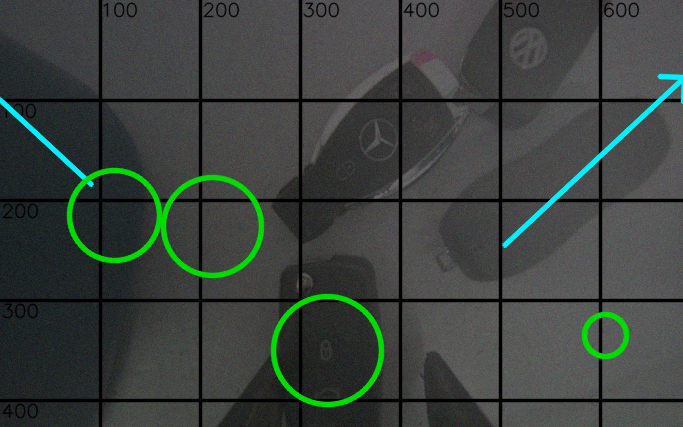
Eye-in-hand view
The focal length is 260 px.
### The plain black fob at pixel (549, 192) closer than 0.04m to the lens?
no

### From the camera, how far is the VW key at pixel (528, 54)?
Maybe 0.081m.

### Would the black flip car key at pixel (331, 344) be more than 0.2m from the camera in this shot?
no

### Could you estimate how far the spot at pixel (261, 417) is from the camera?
Around 0.074m.

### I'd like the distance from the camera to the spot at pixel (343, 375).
It's about 0.082m away.

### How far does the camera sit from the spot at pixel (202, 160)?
It's about 0.097m away.

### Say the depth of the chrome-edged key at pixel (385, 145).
Estimated at 0.082m.

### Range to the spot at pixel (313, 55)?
I'd say 0.096m.

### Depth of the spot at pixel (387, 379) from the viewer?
About 0.098m from the camera.

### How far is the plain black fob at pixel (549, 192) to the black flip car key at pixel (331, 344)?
roughly 0.081m

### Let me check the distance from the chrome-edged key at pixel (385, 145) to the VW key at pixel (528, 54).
approx 0.053m

